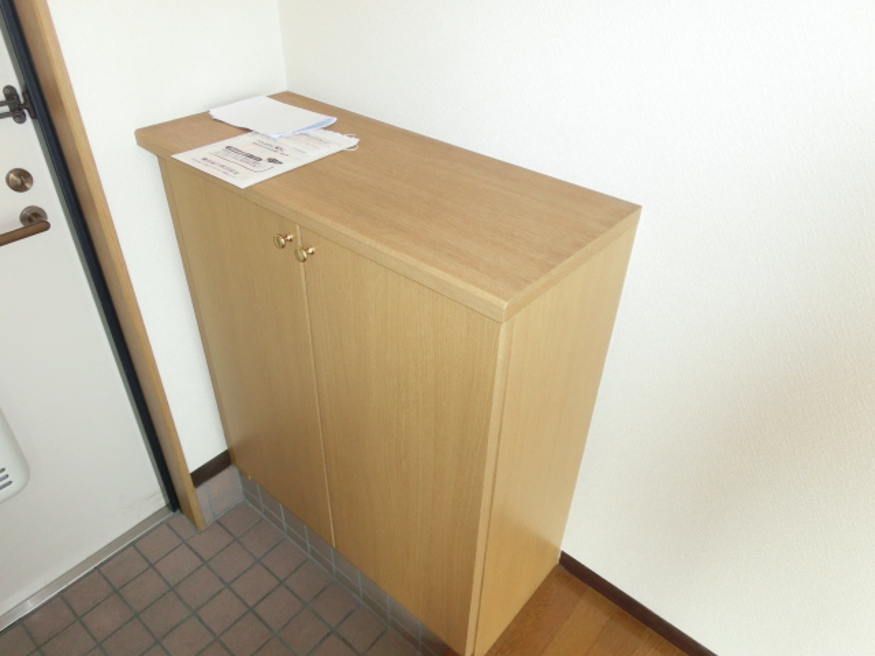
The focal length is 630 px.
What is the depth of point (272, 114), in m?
1.282
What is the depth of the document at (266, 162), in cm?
115.7
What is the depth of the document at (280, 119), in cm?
129.0
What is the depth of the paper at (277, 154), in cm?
115.7
